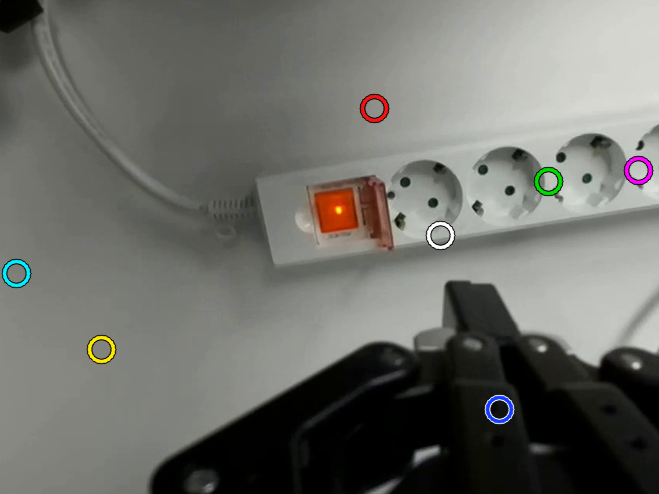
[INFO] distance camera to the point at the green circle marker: 291 millimeters
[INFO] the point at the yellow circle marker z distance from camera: 366 millimeters
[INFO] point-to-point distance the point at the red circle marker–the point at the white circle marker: 82 millimeters
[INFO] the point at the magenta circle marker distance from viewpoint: 300 millimeters
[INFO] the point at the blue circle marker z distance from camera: 95 millimeters
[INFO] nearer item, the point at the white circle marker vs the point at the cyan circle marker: the point at the white circle marker
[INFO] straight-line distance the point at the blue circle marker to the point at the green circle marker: 223 millimeters
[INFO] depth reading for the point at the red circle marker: 323 millimeters
